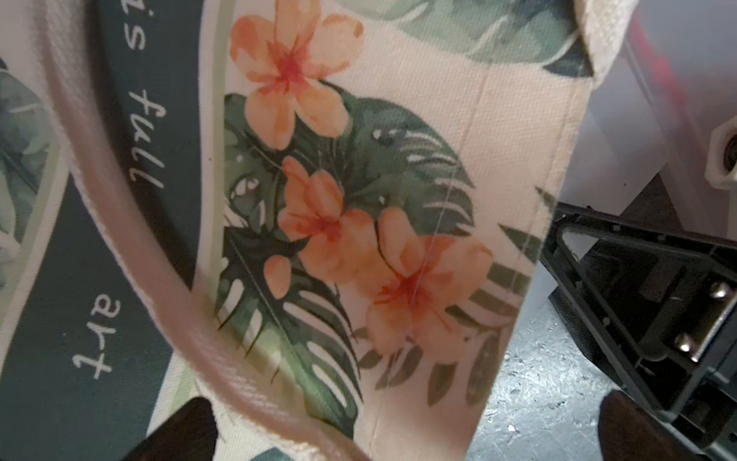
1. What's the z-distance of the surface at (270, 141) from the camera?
11.9cm
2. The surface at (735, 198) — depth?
18.2cm
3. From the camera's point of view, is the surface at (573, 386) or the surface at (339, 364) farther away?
The surface at (573, 386)
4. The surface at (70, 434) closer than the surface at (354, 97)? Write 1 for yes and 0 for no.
0
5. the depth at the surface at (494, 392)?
25.9cm
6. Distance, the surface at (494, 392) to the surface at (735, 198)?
17.3cm
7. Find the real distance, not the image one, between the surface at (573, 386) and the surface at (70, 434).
25.9cm
